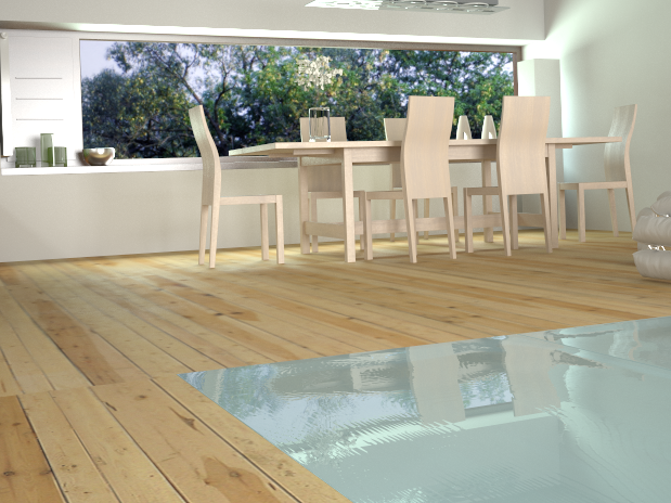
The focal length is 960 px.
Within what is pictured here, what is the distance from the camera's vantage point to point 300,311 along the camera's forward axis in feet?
12.7

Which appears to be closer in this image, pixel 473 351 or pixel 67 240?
pixel 473 351

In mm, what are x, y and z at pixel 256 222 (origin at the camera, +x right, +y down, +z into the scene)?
(-649, -240, 7954)

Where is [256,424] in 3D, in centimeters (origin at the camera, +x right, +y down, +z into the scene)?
(-17, 37, 210)

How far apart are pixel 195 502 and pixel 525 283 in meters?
3.13

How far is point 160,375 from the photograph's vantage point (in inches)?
106

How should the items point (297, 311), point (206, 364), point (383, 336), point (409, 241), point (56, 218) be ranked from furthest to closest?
1. point (56, 218)
2. point (409, 241)
3. point (297, 311)
4. point (383, 336)
5. point (206, 364)

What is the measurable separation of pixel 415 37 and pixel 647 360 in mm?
6336

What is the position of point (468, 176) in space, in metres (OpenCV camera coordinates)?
(1.22, -0.69, 8.70)

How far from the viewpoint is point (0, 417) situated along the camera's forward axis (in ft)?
7.45

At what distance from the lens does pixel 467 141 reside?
6166 mm

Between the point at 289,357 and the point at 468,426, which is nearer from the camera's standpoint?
the point at 468,426

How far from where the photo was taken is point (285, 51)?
841 centimetres

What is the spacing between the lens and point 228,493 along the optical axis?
1648 millimetres

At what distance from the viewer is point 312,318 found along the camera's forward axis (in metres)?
3.67

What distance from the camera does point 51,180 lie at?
7.32 metres

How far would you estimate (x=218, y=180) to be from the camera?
6030 mm

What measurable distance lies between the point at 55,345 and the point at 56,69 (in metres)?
4.86

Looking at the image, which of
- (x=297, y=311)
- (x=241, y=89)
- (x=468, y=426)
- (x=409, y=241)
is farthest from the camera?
(x=241, y=89)

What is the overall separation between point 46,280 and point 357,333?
296cm

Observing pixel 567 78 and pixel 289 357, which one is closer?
pixel 289 357

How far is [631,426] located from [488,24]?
7.24 m

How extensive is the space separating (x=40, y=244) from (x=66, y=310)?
3307mm
